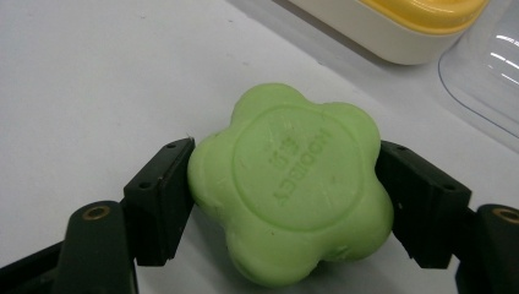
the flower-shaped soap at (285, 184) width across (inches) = 2
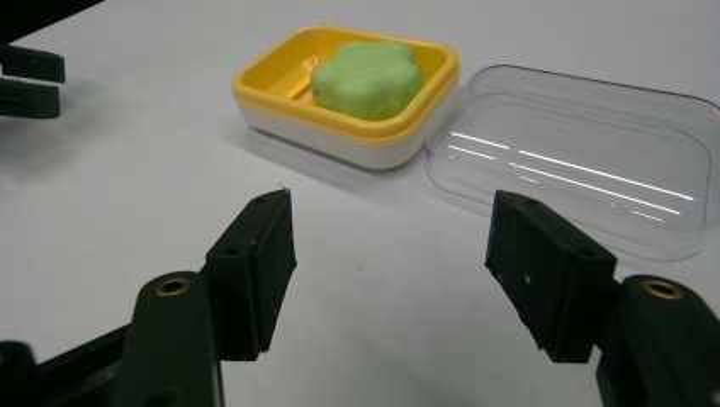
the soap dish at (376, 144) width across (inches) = 5
